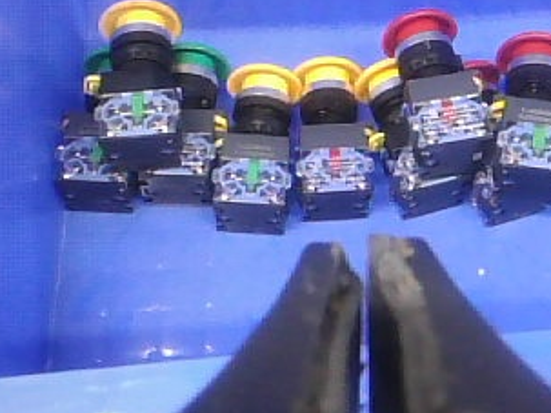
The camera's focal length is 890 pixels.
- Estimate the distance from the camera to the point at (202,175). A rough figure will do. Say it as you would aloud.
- Forty-two centimetres
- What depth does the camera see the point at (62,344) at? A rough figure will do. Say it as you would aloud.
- Forty-two centimetres
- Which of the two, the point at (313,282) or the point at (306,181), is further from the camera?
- The point at (306,181)
